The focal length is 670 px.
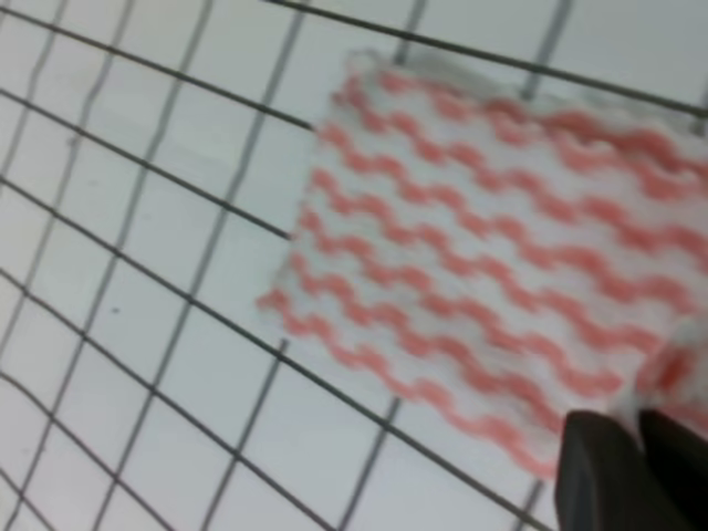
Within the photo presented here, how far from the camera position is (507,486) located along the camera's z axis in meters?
0.193

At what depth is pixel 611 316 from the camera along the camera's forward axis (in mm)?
178

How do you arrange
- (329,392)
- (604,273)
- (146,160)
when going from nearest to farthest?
(604,273) → (329,392) → (146,160)

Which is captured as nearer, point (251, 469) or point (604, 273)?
point (604, 273)

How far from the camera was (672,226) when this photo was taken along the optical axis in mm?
174

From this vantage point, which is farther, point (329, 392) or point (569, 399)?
point (329, 392)

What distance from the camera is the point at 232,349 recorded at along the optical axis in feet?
0.823

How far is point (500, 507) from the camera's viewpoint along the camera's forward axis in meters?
0.193

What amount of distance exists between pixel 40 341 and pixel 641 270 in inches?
9.87

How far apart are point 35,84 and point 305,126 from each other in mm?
161

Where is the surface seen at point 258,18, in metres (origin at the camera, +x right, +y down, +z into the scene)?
(-0.033, -0.104, 0.263)

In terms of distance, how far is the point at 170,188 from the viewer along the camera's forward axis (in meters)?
0.276

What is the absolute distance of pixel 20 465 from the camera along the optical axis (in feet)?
0.993

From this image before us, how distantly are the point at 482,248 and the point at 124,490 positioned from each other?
174 mm

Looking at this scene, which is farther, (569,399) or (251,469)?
(251,469)

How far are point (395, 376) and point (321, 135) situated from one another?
0.090 meters

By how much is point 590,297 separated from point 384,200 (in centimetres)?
7.2

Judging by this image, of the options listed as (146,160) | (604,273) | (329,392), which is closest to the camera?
(604,273)

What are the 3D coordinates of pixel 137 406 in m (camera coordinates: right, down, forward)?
(-0.082, 0.049, 0.272)

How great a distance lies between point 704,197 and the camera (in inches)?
6.72

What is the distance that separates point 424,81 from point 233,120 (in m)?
0.082

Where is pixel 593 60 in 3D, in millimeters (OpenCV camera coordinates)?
(74, -66, 199)

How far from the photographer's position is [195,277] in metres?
0.264
